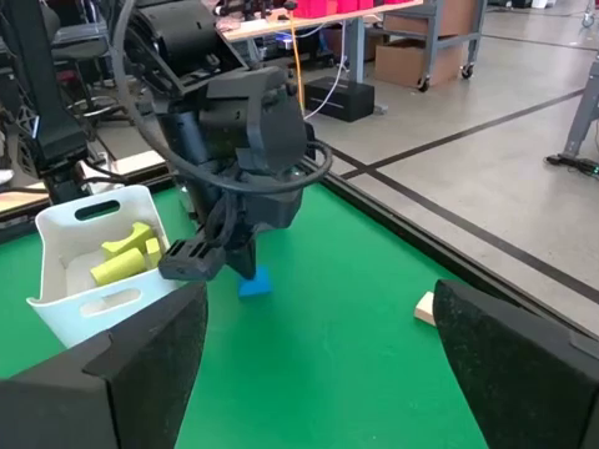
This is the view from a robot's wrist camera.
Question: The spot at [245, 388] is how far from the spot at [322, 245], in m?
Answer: I'd say 0.225 m.

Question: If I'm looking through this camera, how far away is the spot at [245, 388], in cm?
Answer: It's 36.2 cm away.

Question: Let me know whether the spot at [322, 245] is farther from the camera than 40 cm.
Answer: yes

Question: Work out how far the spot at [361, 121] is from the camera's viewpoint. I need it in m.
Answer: The spot at [361, 121] sits about 3.092 m away.

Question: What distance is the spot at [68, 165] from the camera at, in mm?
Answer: Somewhere near 579 mm.

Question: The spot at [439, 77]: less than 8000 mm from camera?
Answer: yes

